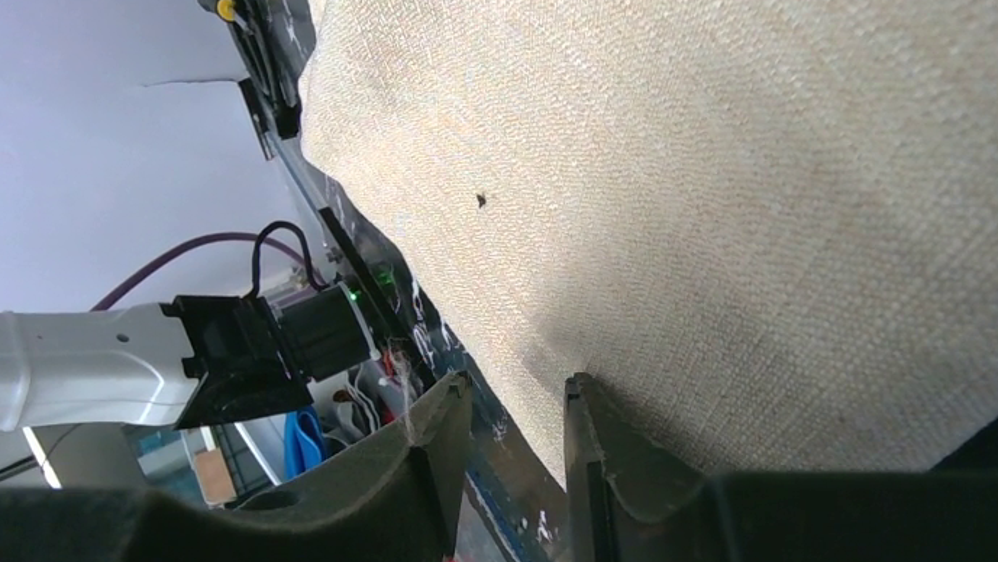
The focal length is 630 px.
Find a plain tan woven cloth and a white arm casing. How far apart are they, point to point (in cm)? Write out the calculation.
Plain tan woven cloth: pixel (807, 154), depth: about 9.4 cm
White arm casing: pixel (77, 367), depth: about 34.2 cm
Offset in the image plane: about 30.2 cm
Depth offset = 34.2 - 9.4 = 24.8 cm
Straight-line distance = sqrt(offset in the image plane^2 + depth offset^2) = sqrt(30.2^2 + 24.8^2) = 39.1 cm
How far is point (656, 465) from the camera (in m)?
0.086
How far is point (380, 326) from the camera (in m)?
0.456
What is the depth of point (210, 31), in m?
0.547
